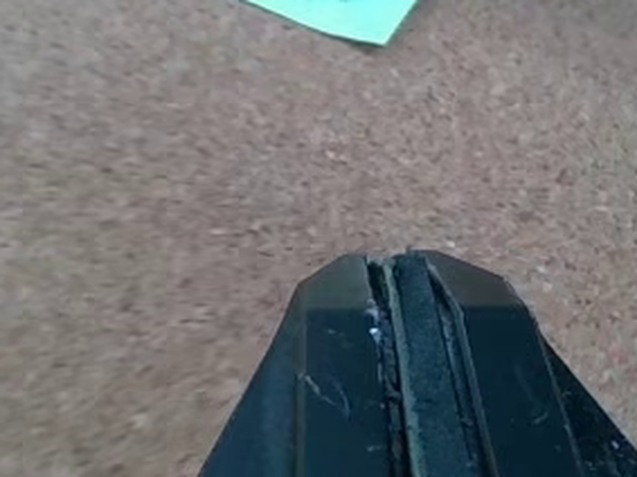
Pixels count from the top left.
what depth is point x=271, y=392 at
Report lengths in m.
0.074 meters
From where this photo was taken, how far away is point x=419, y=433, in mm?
67 millimeters
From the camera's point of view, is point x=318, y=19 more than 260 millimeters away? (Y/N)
N
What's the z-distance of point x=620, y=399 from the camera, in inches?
5.9 inches
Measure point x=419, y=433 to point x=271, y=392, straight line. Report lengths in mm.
14 millimeters
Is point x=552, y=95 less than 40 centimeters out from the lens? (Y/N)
Y
